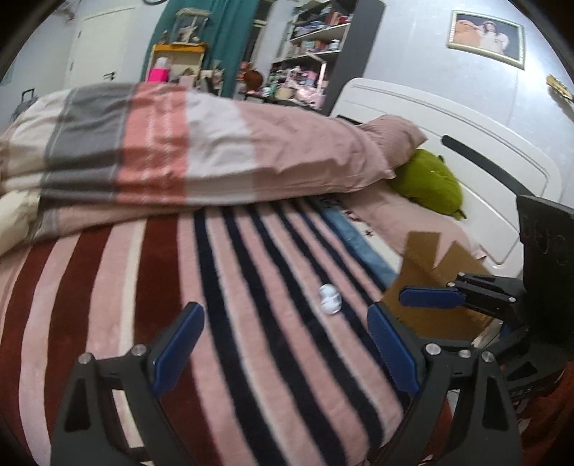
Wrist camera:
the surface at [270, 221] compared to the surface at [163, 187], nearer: the surface at [163, 187]
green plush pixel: [431, 183]
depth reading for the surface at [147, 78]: 1.541 m
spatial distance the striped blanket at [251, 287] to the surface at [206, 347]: 0.131 m
